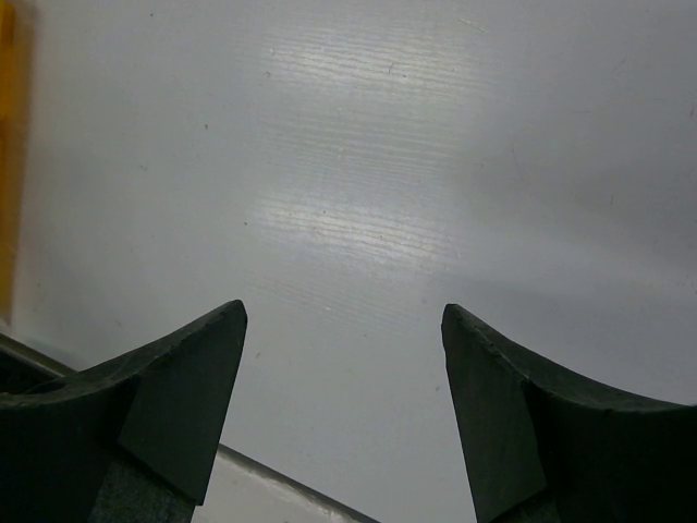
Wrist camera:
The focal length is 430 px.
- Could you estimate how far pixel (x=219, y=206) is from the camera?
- approximately 12.6 inches
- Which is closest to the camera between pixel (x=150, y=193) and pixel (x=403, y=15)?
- pixel (x=403, y=15)
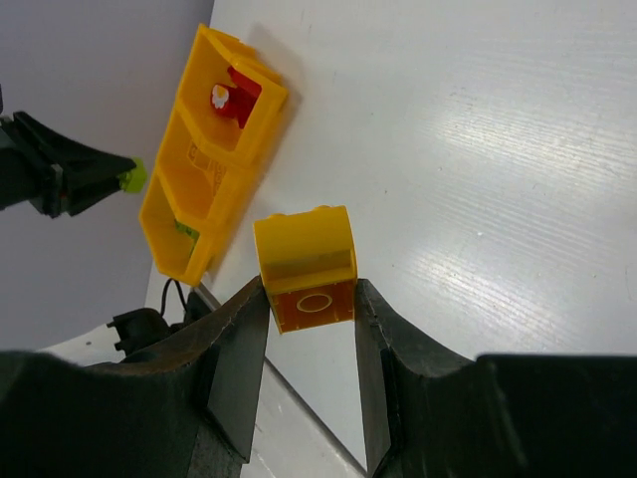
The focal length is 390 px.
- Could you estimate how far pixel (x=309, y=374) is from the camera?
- approximately 19.0 inches
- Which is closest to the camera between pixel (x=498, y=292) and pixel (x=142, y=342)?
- pixel (x=498, y=292)
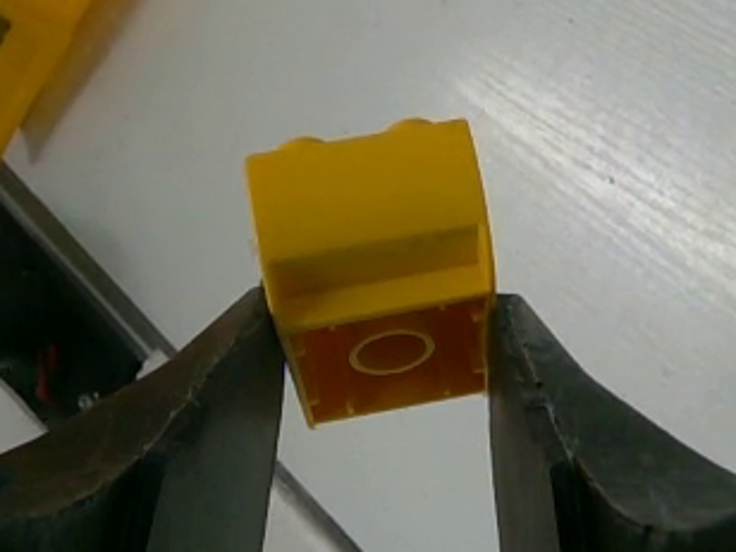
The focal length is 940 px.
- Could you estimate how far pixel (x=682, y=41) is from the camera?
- approximately 12.5 inches
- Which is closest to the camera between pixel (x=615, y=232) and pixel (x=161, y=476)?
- pixel (x=161, y=476)
